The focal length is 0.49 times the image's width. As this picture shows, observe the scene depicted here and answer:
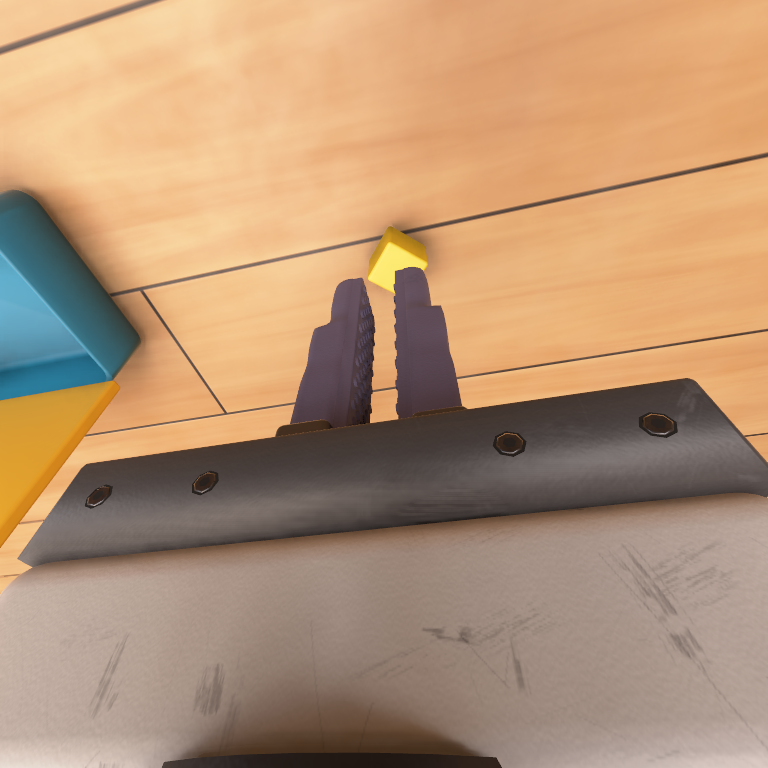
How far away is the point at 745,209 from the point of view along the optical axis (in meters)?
0.223

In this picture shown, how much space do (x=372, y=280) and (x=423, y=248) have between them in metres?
0.036

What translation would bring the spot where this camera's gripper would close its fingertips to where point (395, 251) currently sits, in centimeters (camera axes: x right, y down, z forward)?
(0.6, -3.9, 6.5)

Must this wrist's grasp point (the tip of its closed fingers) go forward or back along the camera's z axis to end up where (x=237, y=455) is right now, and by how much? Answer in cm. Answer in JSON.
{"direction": "back", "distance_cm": 7.9}

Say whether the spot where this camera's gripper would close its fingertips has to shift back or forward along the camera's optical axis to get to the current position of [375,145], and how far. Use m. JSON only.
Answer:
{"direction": "forward", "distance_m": 0.055}

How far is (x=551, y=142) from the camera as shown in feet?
0.663

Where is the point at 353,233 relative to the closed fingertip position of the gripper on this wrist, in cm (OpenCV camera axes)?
(-1.8, -5.6, 8.5)

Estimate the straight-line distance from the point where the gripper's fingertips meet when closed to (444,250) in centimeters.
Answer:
11.0

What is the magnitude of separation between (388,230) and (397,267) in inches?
0.92

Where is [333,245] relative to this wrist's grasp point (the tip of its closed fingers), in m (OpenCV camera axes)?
(-0.031, -0.051, 0.090)

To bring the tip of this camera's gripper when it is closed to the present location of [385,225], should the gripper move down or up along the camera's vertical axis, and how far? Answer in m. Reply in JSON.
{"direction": "up", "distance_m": 0.060}

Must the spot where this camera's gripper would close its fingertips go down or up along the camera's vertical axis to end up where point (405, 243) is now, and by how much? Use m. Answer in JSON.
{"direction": "up", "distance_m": 0.046}

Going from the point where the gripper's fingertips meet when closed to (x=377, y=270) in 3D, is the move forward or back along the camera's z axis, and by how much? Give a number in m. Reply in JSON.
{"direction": "forward", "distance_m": 0.073}

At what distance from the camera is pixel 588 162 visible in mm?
208

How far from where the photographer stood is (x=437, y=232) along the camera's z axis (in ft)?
0.765

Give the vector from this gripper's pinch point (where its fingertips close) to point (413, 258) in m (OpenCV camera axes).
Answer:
(0.016, -0.036, 0.068)

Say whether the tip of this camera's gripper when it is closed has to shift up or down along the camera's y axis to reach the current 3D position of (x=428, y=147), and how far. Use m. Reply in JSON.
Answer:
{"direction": "up", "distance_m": 0.089}

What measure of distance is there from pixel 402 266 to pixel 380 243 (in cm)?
2.3

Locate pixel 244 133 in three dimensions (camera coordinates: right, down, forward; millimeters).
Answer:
(-71, -127, 201)

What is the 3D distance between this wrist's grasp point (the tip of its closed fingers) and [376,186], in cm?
10.1
